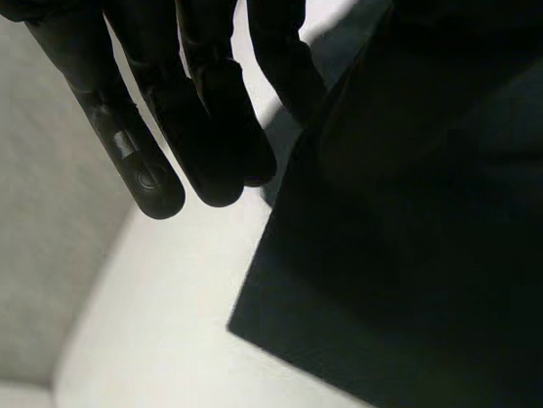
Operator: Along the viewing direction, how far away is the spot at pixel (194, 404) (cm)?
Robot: 42.5 centimetres
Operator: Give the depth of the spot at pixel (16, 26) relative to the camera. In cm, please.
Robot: 55.1 centimetres
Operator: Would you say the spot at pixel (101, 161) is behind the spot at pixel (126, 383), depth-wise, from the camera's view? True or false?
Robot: True
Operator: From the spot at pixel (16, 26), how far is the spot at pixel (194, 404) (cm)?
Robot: 57.9 centimetres
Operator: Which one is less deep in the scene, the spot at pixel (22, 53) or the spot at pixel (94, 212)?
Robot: The spot at pixel (22, 53)
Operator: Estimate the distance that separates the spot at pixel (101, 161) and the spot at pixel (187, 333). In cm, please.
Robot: 33.9 centimetres
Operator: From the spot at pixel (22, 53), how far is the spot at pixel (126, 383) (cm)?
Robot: 49.8 centimetres
